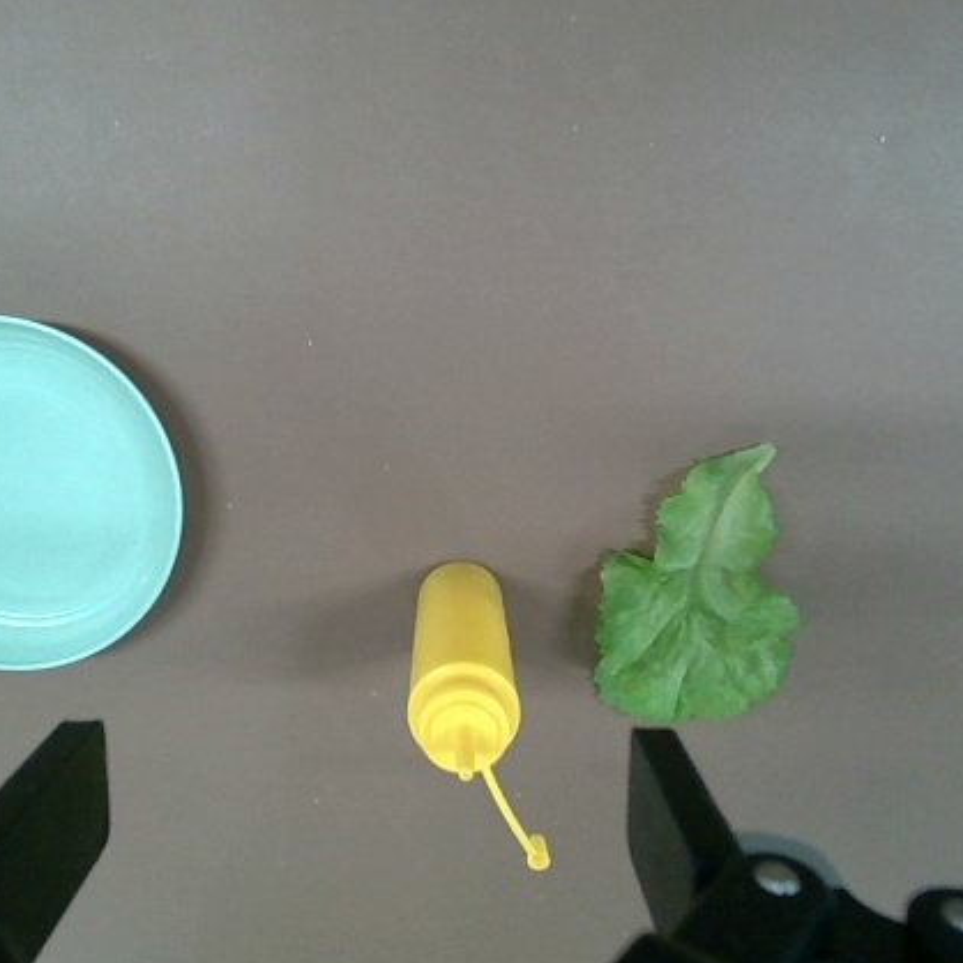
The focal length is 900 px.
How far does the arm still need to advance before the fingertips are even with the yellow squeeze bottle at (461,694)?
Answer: Close to 0.193 m.
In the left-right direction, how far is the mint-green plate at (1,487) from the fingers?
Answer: 0.228 m to the left, more or less.
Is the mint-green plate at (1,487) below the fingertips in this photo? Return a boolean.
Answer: False.
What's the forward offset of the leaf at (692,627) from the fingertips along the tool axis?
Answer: Approx. 0.325 m.
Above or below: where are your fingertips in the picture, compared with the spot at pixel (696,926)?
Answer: In the picture, the fingertips are above the spot at pixel (696,926).
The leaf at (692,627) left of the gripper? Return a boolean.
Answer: false
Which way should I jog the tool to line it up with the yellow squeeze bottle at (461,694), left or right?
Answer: right
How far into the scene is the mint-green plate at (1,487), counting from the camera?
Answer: About 0.496 m from the camera.
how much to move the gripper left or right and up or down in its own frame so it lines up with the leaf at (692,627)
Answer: To line the gripper up with the leaf at (692,627) in its own frame, it should move 0.159 m to the right and 0.094 m down.
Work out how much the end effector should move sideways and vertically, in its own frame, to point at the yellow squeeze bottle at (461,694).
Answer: Shift 0.024 m to the right and 0.074 m down.
